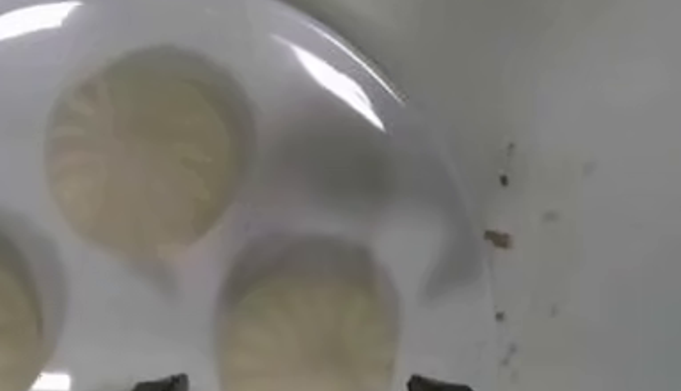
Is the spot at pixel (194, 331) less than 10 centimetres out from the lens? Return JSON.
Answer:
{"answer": false}
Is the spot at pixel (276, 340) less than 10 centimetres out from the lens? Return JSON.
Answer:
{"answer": false}
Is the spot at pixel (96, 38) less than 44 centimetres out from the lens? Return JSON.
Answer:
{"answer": true}
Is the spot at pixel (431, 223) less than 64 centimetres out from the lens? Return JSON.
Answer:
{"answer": true}
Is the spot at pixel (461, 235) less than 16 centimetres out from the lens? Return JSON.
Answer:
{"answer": false}
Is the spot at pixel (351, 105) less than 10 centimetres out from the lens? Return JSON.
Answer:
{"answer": false}
